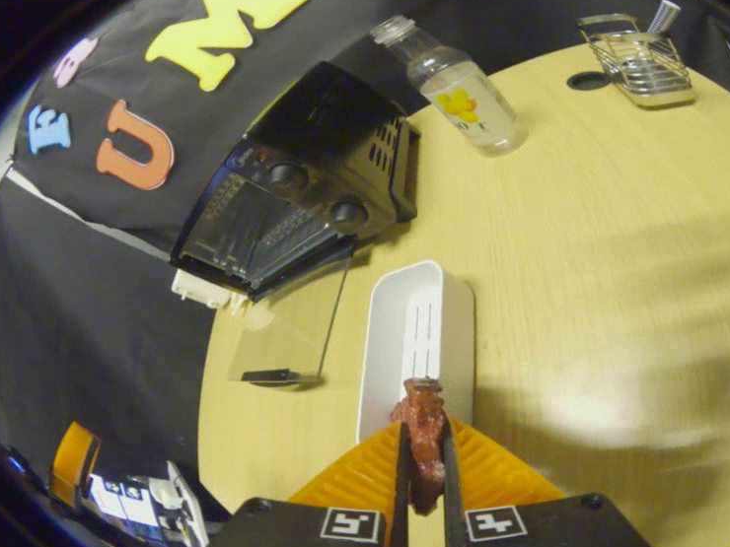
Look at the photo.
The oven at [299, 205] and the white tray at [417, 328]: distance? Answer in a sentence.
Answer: The actual distance between the oven at [299, 205] and the white tray at [417, 328] is close to 16.9 centimeters.
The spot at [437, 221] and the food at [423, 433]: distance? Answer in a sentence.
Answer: The actual distance between the spot at [437, 221] and the food at [423, 433] is close to 25.5 centimeters.
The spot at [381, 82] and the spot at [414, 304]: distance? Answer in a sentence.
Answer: The actual distance between the spot at [381, 82] and the spot at [414, 304] is close to 50.2 centimeters.
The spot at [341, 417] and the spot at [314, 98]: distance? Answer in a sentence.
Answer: The actual distance between the spot at [341, 417] and the spot at [314, 98] is close to 38.0 centimeters.
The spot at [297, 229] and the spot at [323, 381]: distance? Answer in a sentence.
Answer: The actual distance between the spot at [297, 229] and the spot at [323, 381] is close to 24.5 centimeters.
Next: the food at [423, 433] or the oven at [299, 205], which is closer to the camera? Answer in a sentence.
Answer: The nearer to the camera, of the food at [423, 433] and the oven at [299, 205], is the food.
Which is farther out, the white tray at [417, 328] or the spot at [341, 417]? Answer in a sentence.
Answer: For the white tray at [417, 328] versus the spot at [341, 417], the deeper object is the spot at [341, 417].
